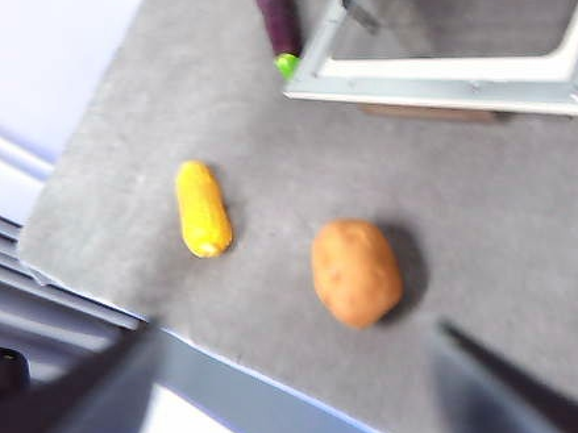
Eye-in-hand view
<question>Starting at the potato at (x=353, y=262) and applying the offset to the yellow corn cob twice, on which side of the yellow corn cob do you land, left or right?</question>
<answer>Left</answer>
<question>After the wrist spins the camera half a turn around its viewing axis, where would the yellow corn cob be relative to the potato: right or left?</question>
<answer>Right</answer>
